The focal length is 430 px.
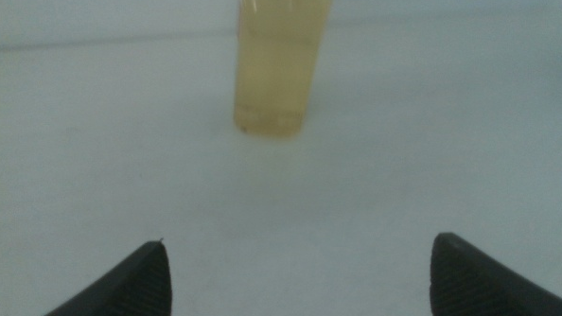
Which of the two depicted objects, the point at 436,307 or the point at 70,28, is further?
the point at 70,28

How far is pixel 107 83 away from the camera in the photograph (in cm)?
39.8

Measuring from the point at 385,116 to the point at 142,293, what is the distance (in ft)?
1.131

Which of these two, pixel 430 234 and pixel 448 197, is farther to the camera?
pixel 448 197

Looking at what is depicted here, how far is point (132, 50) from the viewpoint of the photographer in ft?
1.429

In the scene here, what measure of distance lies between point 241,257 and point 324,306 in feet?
0.208

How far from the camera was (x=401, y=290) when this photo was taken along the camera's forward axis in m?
0.289

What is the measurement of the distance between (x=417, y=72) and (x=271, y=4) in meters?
0.238

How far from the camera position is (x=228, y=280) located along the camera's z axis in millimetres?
281

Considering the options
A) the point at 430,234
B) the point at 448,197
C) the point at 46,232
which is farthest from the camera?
the point at 448,197

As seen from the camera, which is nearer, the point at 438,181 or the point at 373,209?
the point at 373,209

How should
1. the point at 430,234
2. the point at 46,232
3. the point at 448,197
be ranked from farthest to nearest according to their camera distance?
the point at 448,197 → the point at 430,234 → the point at 46,232

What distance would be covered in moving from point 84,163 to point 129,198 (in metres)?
0.050

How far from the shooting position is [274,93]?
32.7cm

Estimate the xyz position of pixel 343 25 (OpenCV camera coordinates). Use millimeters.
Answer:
(75, -159, 511)

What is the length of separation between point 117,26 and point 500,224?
395mm

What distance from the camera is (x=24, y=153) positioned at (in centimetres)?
33.4

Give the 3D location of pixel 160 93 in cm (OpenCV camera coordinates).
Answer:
(-11.1, -6.0, 39.7)

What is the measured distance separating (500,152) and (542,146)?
0.048 metres

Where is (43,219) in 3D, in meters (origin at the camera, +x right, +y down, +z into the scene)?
(-0.162, 0.043, 0.297)

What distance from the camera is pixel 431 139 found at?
1.295 ft

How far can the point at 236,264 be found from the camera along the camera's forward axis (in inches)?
11.38

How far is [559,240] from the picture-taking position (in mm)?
331
